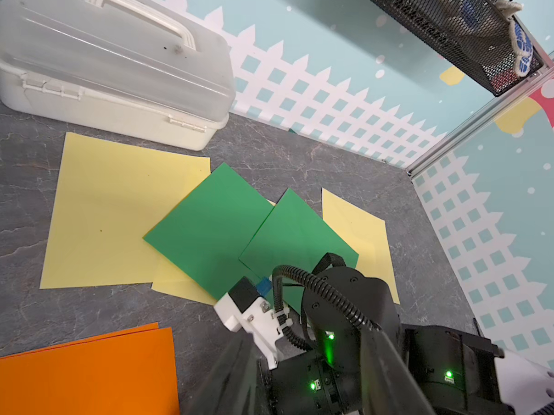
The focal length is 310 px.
The orange sheet at [81, 400] — how much sideways and how much up or down to line up? I need it in centimeters. Roughly is fine.
Answer:
left 20 cm; down 20 cm
Compute the distance along the gripper's forward axis from the finger tips to the orange sheet at [81, 400]. I need it in centimeters. Roughly is fine.
Answer:
approximately 10 cm
